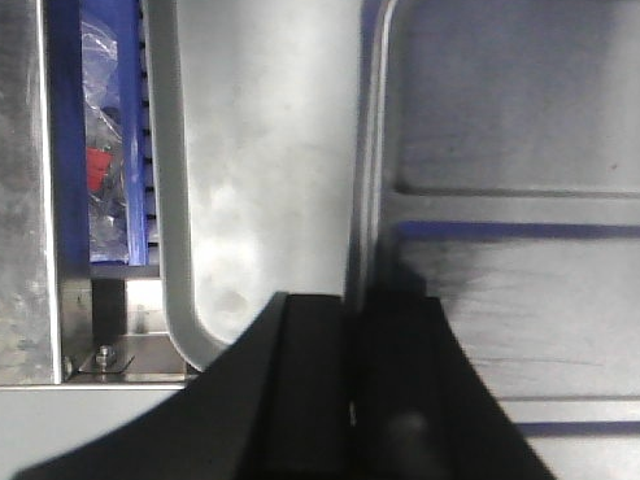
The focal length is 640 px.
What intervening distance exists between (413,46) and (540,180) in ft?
0.124

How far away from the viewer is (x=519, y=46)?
0.117m

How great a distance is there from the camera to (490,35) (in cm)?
11.6

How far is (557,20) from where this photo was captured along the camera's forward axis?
11.5 centimetres

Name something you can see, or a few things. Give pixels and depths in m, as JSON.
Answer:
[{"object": "dull grey tray", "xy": [268, 113], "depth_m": 0.275}, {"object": "silver tray", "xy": [591, 113], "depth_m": 0.122}]

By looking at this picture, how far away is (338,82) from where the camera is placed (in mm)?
273

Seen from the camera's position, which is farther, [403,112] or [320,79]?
[320,79]

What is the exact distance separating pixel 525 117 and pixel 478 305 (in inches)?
1.56

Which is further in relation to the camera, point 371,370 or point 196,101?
point 196,101

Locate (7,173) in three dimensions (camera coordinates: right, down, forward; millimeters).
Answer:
(-119, -26, 249)

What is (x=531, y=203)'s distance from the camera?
0.127 meters

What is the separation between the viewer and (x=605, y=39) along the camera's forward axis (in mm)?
117

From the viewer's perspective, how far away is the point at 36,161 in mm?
250

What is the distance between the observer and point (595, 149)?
0.124m

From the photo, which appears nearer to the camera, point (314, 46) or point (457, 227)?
point (457, 227)

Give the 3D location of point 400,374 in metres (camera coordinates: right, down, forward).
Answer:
(0.011, 0.019, 0.090)

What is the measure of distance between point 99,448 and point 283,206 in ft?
0.711

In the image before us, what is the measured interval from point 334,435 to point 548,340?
72 millimetres
